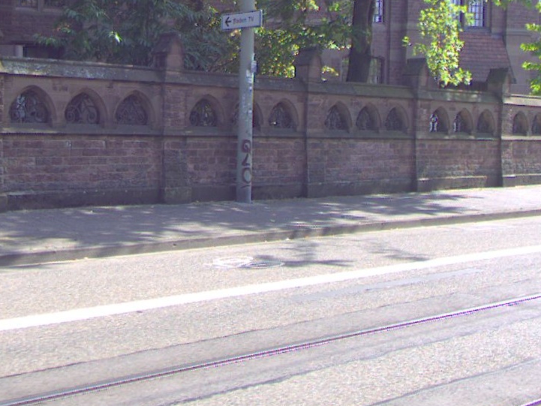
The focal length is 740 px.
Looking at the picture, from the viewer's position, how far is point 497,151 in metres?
20.1

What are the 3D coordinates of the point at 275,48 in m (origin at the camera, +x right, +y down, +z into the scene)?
(0.13, -4.01, 20.26)

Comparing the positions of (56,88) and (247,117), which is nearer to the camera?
(56,88)

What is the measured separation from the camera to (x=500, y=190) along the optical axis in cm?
1797

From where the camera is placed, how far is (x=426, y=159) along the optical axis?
1819 cm

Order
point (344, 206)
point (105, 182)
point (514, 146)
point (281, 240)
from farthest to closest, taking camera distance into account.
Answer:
point (514, 146)
point (344, 206)
point (105, 182)
point (281, 240)

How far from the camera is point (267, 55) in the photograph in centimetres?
2309

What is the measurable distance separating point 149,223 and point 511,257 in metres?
4.42

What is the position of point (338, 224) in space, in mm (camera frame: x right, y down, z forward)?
(981, 291, 11969)

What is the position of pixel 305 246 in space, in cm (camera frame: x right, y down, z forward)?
(39, 51, 974)

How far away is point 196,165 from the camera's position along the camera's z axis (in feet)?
43.3

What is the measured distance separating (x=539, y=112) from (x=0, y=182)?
1584 cm

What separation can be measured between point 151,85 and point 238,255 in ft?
15.1

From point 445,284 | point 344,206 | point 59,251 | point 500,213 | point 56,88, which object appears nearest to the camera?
point 445,284

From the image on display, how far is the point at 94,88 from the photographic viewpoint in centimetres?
1149

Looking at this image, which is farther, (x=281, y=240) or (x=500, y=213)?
(x=500, y=213)

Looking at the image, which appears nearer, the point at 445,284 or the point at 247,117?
the point at 445,284

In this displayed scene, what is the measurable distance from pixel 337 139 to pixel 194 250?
7.29 metres

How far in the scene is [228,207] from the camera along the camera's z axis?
488 inches

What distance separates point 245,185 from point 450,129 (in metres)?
6.76

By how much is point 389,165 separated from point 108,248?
9.48 meters

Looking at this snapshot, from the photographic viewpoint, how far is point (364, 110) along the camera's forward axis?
1670 centimetres

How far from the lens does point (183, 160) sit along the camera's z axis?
42.5 feet
